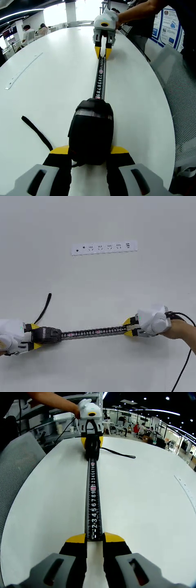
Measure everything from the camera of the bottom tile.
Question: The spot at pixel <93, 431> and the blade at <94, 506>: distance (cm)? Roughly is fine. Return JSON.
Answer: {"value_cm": 111}

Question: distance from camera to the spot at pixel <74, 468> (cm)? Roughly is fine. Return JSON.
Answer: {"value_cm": 25}

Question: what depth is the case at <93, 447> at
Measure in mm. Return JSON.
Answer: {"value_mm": 244}

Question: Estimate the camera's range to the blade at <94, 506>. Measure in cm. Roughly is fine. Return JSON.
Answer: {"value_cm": 15}

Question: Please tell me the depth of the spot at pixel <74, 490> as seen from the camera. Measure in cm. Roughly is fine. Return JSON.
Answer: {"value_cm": 19}

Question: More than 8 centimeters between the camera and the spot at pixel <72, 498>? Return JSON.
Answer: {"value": true}

